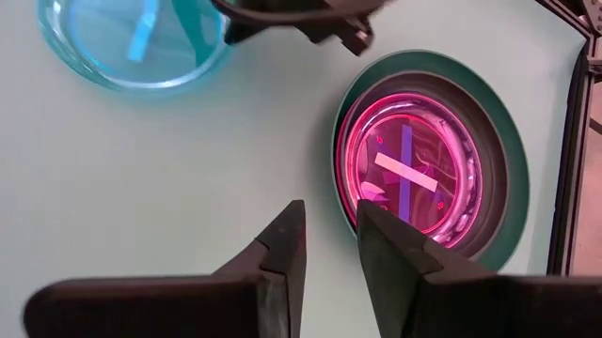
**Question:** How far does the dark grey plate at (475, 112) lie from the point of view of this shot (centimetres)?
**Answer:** around 33.6 centimetres

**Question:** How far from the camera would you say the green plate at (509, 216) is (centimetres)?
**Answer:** around 34.2 centimetres

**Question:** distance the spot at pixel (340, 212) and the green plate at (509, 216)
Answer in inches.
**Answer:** around 7.8 inches

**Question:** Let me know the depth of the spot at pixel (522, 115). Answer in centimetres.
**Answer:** around 42.2 centimetres

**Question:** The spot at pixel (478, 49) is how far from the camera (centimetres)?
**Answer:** around 41.4 centimetres

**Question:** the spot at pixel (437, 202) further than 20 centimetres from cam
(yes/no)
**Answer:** yes

